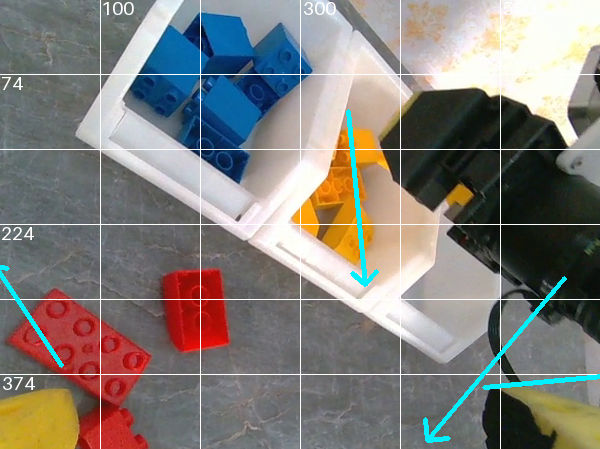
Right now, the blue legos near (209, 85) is 24.4 centimetres from the gripper tips.
